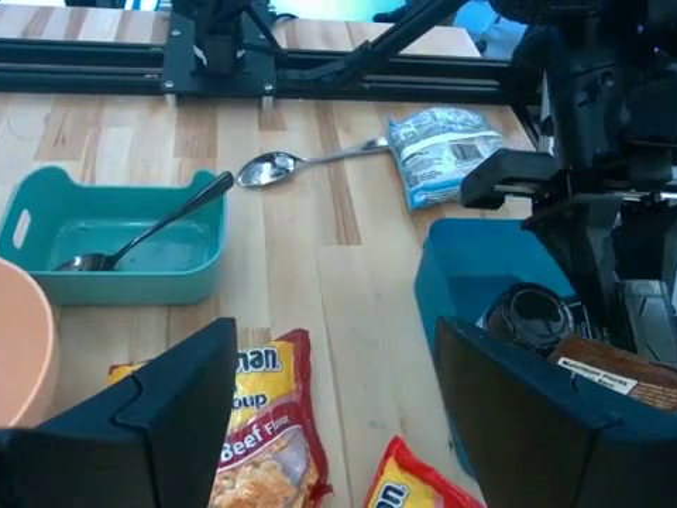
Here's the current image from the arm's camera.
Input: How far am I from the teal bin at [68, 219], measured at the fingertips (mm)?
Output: 348 millimeters
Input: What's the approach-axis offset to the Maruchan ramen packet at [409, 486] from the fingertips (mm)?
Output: 112 millimeters
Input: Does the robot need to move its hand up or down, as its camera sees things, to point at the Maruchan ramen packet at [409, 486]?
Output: down
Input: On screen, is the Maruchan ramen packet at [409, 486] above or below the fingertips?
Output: below
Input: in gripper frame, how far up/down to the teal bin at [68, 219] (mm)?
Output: down by 45 millimeters
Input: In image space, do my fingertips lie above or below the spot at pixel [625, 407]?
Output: above
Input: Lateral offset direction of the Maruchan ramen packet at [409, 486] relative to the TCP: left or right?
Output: right
